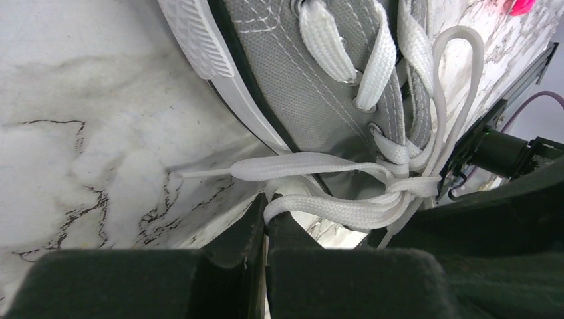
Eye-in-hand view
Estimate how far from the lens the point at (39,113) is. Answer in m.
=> 0.079 m.
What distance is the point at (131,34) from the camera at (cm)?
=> 8.5 cm.
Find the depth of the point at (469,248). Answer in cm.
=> 13.1 cm.
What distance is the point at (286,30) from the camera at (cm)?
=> 8.2 cm.
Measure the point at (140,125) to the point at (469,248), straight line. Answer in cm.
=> 14.8 cm.
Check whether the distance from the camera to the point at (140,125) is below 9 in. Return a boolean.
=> True
